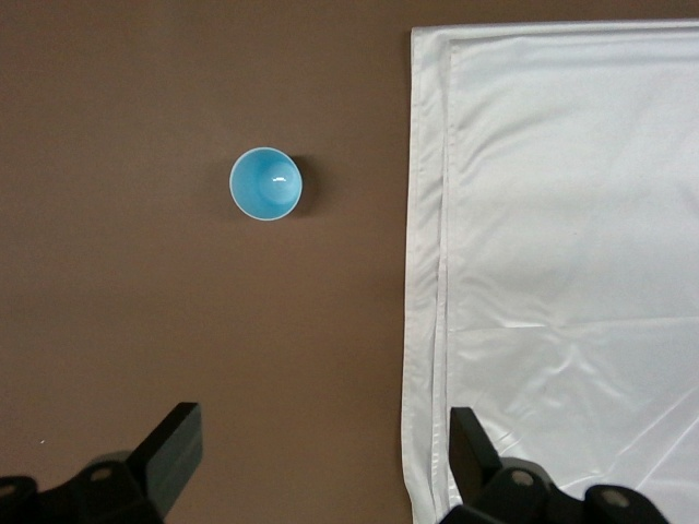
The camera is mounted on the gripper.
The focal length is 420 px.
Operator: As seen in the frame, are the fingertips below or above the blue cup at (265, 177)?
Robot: The fingertips appear below the blue cup at (265, 177) in the frame.
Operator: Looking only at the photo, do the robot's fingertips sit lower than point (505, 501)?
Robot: No.
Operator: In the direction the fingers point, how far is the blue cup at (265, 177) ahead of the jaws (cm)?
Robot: Estimated 37.2 cm.
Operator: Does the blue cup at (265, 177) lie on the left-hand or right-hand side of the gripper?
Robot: Left for the blue cup at (265, 177).
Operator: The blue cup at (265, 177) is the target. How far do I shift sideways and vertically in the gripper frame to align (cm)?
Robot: Move the gripper 9.8 cm to the left and 14.1 cm up.
